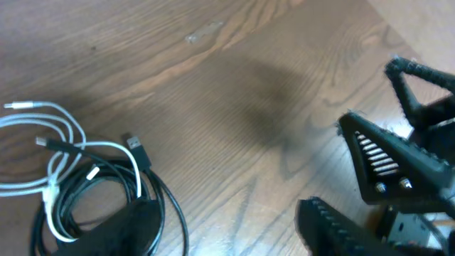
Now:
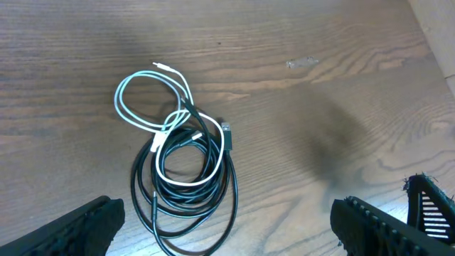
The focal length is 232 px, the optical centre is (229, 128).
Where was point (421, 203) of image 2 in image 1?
[359, 143]
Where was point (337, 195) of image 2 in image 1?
[294, 157]
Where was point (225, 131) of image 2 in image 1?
[134, 149]
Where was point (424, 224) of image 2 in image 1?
[371, 164]
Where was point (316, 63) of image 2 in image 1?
[221, 26]
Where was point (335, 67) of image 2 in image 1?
[244, 22]
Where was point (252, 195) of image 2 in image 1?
[199, 202]
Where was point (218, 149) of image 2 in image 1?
[133, 172]
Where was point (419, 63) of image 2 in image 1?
out of view
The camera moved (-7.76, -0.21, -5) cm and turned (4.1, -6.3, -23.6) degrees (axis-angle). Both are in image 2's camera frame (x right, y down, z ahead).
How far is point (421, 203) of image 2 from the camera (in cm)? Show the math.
Match in image 1: (359, 143)
Lens distortion: small
With the camera's turn undone = (359, 143) rotated by (-4.1, 6.3, 23.6) degrees = (374, 222)
Disparity in x = 374 - 421 = -47 px
Pixels from centre = 374 - 229 = 145 px
Depth = (focal length * move right - pixels from centre * move ahead) / disparity = (232 * (-7.76) - 145 * (-5)) / (-47) = (-1800.32 - (-725)) / (-47) = -1075.32 / (-47) = 22.9 cm
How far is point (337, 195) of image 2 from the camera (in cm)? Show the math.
Match in image 1: (294, 157)
Lens distortion: small
With the camera's turn undone = (294, 157) rotated by (-4.1, 6.3, 23.6) degrees = (301, 205)
Disparity in x = 301 - 337 = -36 px
Pixels from centre = 301 - 229 = 72 px
Depth = (focal length * move right - pixels from centre * move ahead) / disparity = (232 * (-7.76) - 72 * (-5)) / (-36) = (-1800.32 - (-360)) / (-36) = -1440.32 / (-36) = 40.0 cm
